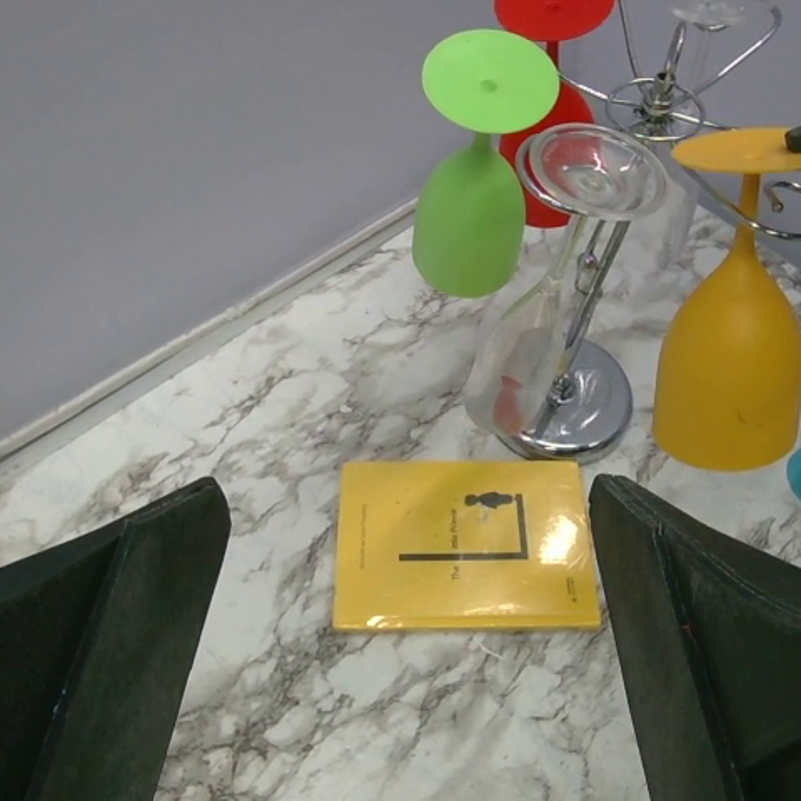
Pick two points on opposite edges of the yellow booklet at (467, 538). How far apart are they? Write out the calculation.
Real span ≈ 14.5 cm
Opposite edges: (467, 463), (467, 628)
Span in the image = 628 - 463 = 165 px
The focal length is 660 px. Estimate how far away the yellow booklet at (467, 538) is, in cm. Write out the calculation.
Depth = focal length · real span / span in the image = 660 · 14.5 / 165 = 58.0 cm
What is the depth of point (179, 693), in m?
0.12
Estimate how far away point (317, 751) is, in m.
0.48
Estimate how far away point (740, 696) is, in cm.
7.8
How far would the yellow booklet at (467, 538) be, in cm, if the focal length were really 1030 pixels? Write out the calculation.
Depth = focal length · real span / span in the image = 1030 · 14.5 / 165 = 90.5 cm
